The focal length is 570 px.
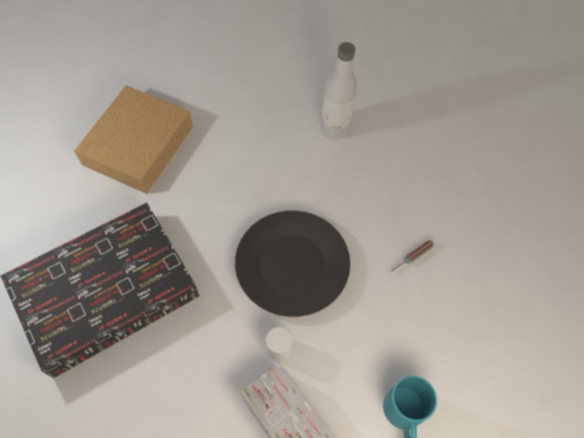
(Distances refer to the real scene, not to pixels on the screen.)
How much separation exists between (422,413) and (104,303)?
0.56m

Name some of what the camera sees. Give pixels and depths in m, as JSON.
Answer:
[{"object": "box", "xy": [135, 139], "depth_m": 1.116}, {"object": "plate", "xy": [292, 263], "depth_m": 1.056}, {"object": "screwdriver", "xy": [416, 253], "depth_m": 1.060}]

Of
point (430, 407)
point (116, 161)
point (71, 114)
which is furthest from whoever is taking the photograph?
point (71, 114)

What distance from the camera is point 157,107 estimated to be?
1153mm

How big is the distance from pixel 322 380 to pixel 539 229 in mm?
515

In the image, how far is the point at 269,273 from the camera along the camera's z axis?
41.19 inches

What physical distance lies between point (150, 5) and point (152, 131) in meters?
0.41

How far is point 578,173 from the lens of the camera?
1.17 m

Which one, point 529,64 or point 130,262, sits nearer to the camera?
point 130,262

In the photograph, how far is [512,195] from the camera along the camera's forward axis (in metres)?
1.14

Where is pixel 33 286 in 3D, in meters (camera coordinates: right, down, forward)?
(-0.436, 0.115, 0.967)

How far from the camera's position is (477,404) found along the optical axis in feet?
3.12

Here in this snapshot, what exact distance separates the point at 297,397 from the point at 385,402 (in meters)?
0.15

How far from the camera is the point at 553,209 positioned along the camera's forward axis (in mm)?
1127

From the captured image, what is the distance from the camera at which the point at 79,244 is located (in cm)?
100.6

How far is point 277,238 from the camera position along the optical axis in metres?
1.08

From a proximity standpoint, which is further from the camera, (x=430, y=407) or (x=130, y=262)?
(x=130, y=262)

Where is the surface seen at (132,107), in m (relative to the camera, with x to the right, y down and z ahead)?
(-0.320, -0.224, 1.152)
